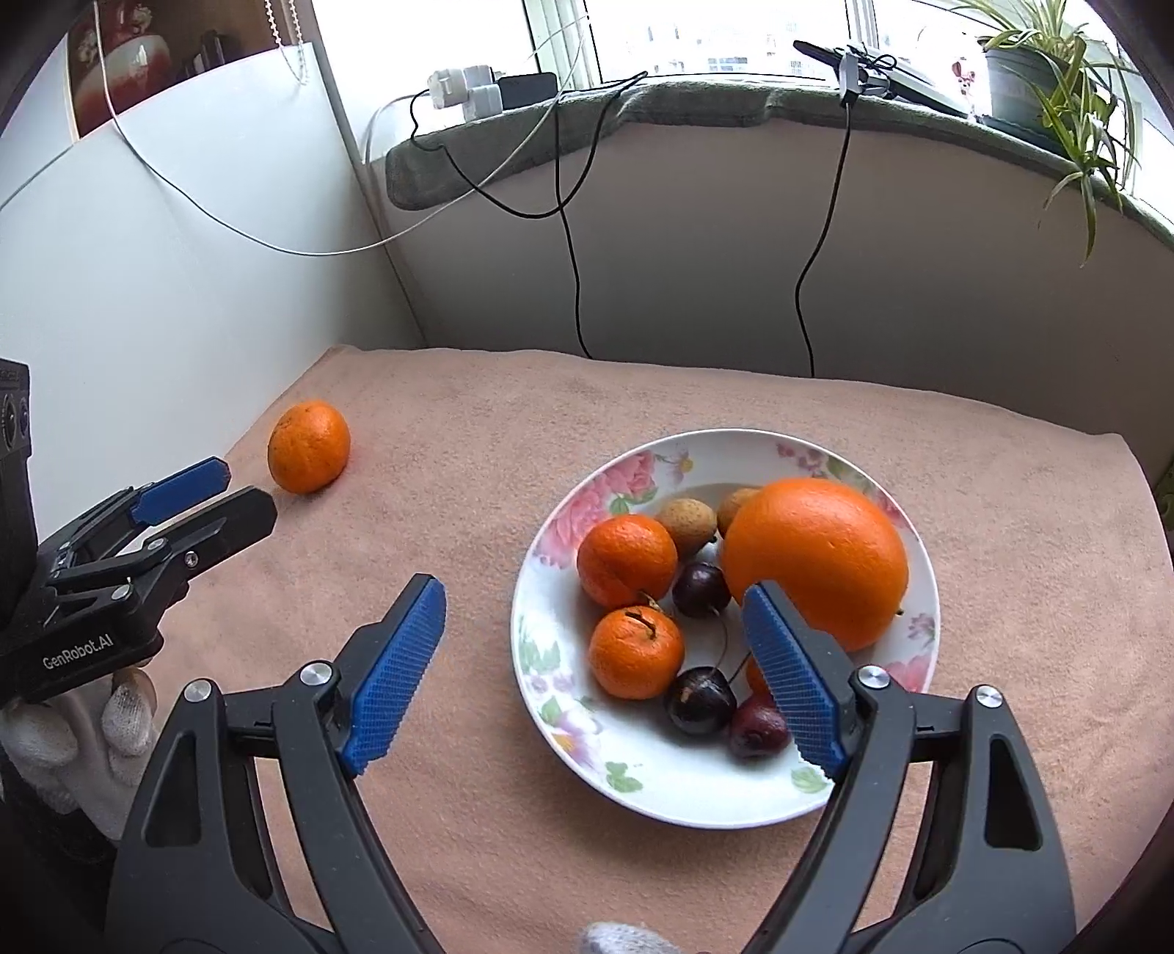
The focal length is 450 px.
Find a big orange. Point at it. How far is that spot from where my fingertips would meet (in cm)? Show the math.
Where the fingertips would meet: pixel (594, 588), depth ≈ 12.9 cm
Big orange: pixel (625, 561), depth ≈ 17.0 cm
Forward = object depth - fingertip depth = 17.0 - 12.9 = 4.1 cm
Right of the fingertips ≈ 1.2 cm
Down from the fingertips ≈ 0.1 cm
Distance = √(forward² + right² + down²) = √(4.1² + 1.2² + 0.1²) = 4.3 cm
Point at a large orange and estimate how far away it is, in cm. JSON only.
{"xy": [808, 534], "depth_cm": 13.6}
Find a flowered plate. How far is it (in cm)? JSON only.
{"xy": [625, 750], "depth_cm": 14.0}
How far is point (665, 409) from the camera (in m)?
0.29
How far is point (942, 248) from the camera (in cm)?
27.1
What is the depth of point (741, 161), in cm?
29.8
